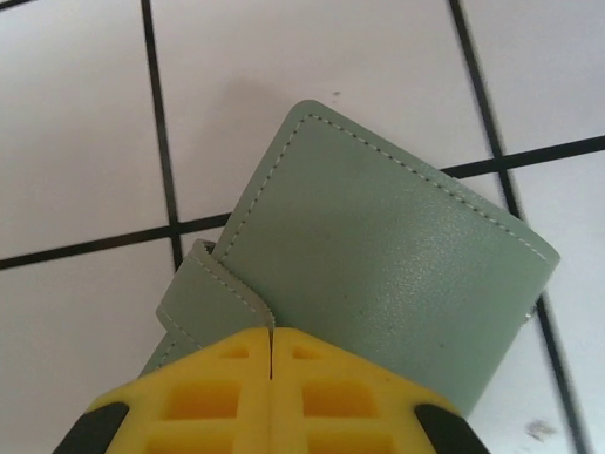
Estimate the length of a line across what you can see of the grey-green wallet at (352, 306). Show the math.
Actual size ≈ 6.9 cm
Opposite edges: (222, 232), (486, 383)
Size in the image = √((486 − 222)² + (383 − 232)²) = 304 px
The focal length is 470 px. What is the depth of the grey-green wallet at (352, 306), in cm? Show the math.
Distance = focal length × actual size ÷ size in the image = 470 × 6.9 ÷ 304 = 10.7 cm
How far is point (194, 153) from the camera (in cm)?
15.2
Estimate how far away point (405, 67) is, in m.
0.141
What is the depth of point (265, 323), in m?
0.097
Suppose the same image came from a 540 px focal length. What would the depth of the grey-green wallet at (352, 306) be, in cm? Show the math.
Distance = focal length × actual size ÷ size in the image = 540 × 6.9 ÷ 304 = 12.3 cm
